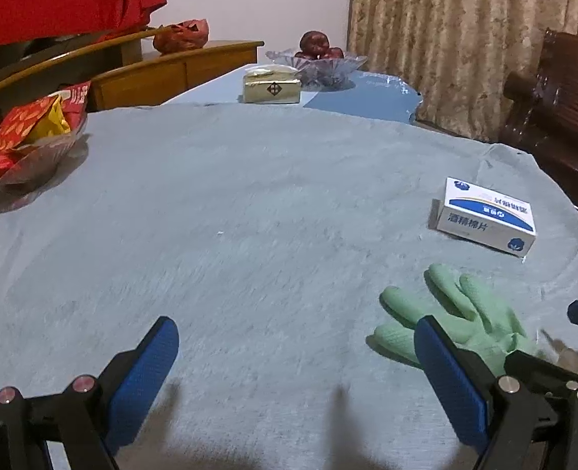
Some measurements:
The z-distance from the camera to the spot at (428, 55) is 181cm.
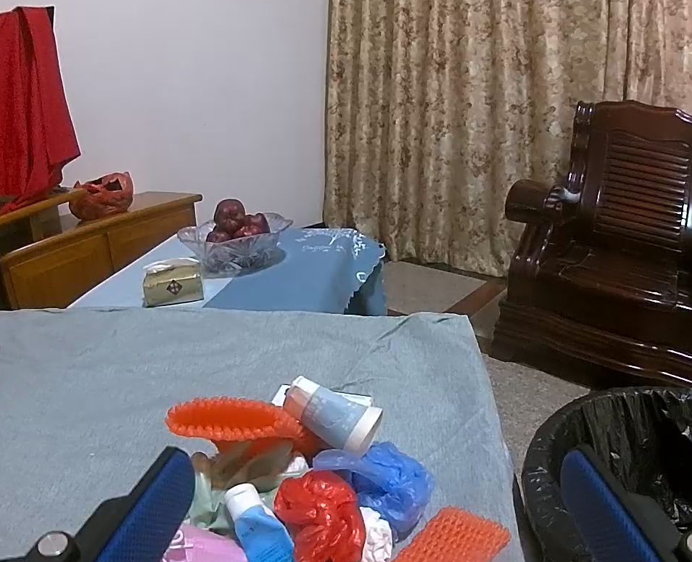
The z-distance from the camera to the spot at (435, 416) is 46cm.
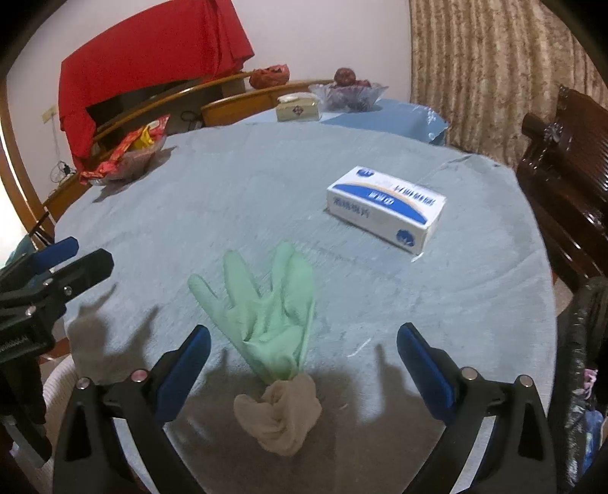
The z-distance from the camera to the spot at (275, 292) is 16cm.
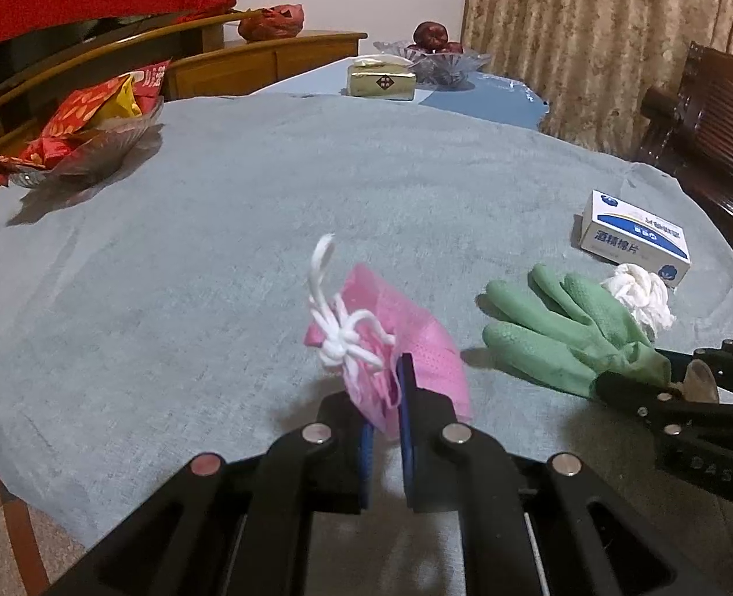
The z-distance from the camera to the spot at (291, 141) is 40cm.
